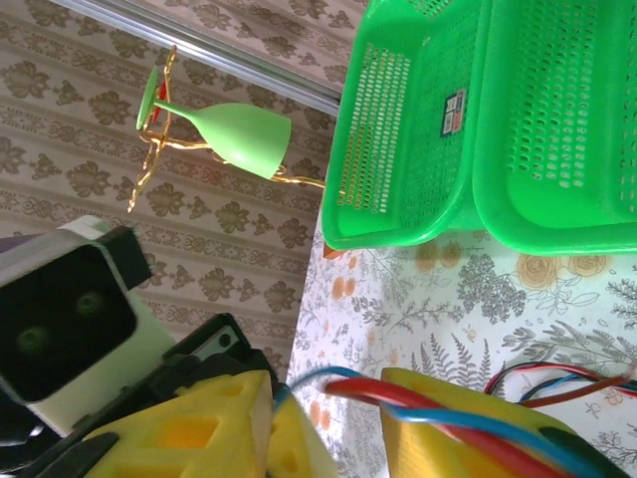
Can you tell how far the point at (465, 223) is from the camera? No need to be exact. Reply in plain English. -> Looks like 336 millimeters.
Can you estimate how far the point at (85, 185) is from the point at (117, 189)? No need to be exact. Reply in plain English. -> My estimate is 54 millimeters.
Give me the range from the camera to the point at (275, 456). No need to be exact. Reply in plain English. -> I'd say 107 millimeters.
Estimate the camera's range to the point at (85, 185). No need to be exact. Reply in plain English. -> 699 millimeters or so.
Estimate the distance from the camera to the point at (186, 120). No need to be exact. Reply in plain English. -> Looks like 777 millimeters.
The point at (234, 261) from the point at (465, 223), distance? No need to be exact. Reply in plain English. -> Approximately 561 millimeters.
